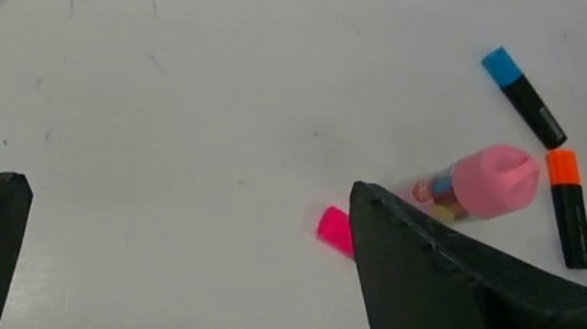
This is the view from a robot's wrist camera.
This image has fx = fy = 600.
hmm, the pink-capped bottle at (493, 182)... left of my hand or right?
Right.
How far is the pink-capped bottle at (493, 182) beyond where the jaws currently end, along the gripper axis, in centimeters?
~11.7 centimetres.
